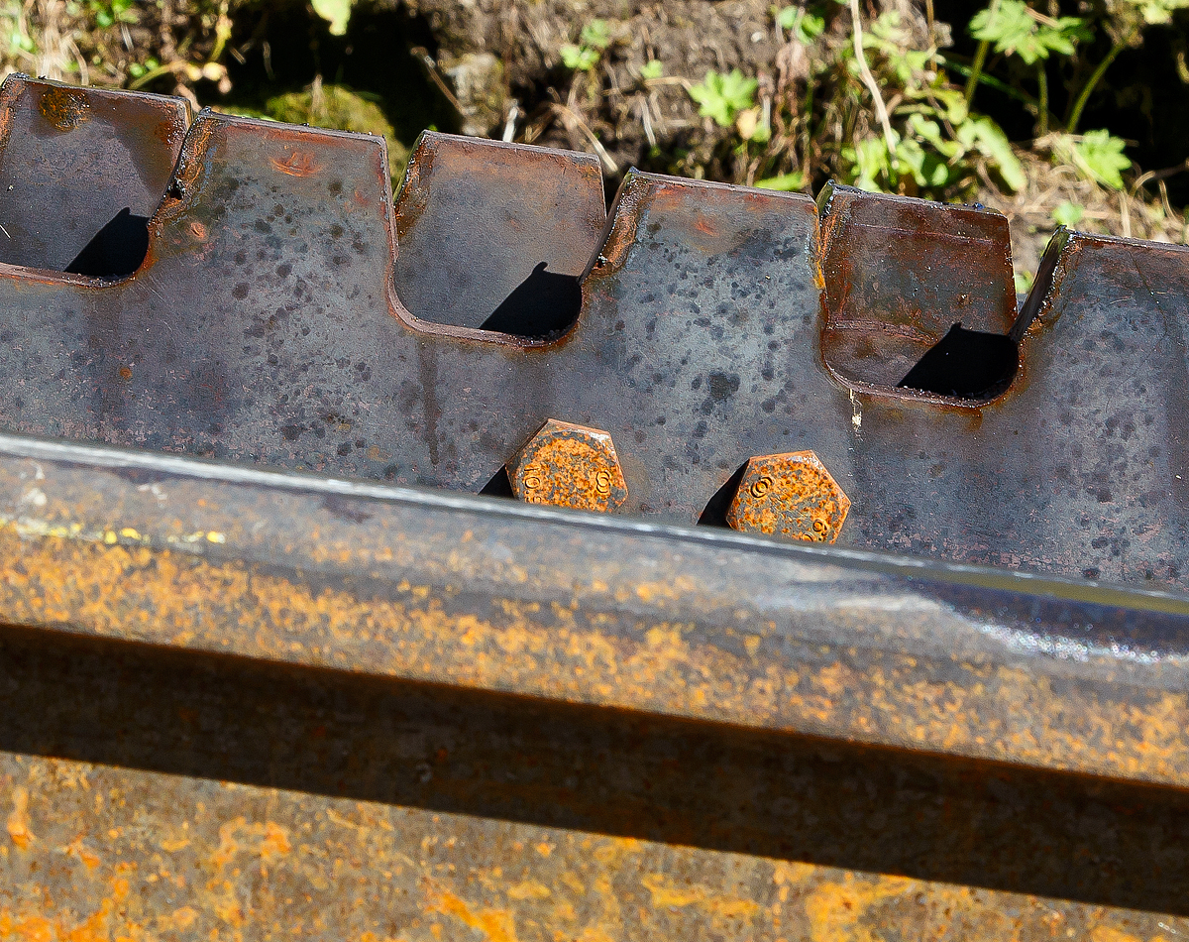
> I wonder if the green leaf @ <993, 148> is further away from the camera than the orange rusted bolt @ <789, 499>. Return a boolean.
true
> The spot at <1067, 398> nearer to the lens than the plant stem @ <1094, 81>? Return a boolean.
true
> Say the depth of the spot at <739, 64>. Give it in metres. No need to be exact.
The range from the camera to the spot at <739, 64> is 0.58 metres.
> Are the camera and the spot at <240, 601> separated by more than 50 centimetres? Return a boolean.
false
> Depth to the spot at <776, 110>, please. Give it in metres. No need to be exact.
From where the picture was taken, the spot at <776, 110> is about 0.58 metres away.
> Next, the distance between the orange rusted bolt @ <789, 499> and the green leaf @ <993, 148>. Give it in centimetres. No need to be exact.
The actual distance between the orange rusted bolt @ <789, 499> and the green leaf @ <993, 148> is close to 29 centimetres.
